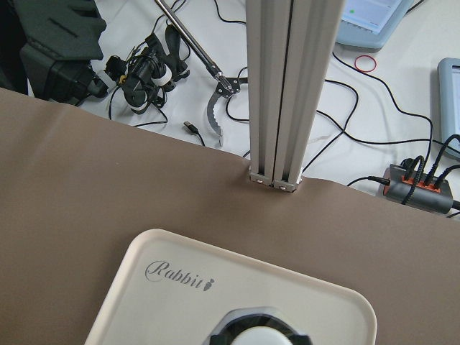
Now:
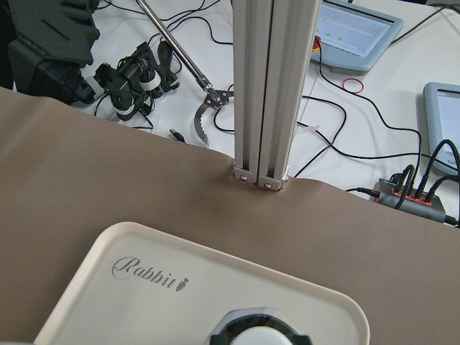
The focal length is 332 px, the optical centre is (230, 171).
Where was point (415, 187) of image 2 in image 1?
[425, 172]
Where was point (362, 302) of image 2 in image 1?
[371, 296]
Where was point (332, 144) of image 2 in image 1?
[344, 130]
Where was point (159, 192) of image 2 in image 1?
[181, 197]
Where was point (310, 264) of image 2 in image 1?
[323, 263]
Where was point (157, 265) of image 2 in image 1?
[185, 268]
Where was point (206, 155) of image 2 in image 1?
[223, 158]
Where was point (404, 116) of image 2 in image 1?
[417, 96]
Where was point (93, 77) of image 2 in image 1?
[104, 71]
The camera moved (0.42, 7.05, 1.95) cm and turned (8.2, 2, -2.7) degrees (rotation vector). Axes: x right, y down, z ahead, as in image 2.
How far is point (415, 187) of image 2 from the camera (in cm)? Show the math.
Same point in image 1: (425, 172)
Lens distortion: small
Without the rotation = (425, 172) rotated by (-8.2, -2, 2.7) degrees = (411, 228)
Parallax in y = 228 - 187 = 41 px
Pixels from centre = 228 - 171 = 57 px
Depth = (focal length × move down - pixels from centre × move ahead) / parallax = (332 × 7.05 - 57 × 1.95) / 41 = (2340.6 - 111.15) / 41 = 2229.45 / 41 = 54.4 cm
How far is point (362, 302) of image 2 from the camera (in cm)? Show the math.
Same point in image 1: (371, 296)
Lens distortion: small
Without the rotation = (371, 296) rotated by (-8.2, -2, 2.7) degrees = (359, 358)
Parallax in y = 358 - 302 = 56 px
Pixels from centre = 358 - 171 = 187 px
Depth = (focal length × move down - pixels from centre × move ahead) / parallax = (332 × 7.05 - 187 × 1.95) / 56 = (2340.6 - 364.65) / 56 = 1975.95 / 56 = 35.3 cm
